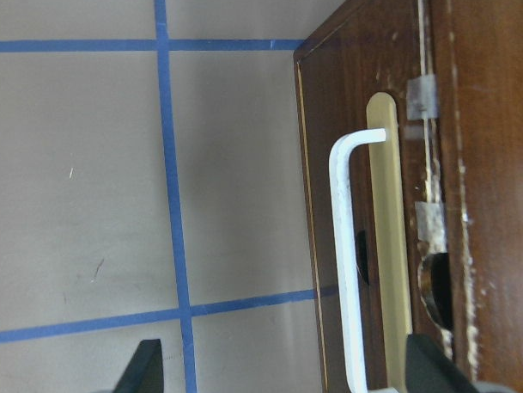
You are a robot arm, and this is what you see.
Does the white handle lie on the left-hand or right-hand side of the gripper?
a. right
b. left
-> a
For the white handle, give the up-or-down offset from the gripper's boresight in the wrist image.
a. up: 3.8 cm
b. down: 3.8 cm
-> b
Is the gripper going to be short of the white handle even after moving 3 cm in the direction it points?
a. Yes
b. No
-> a
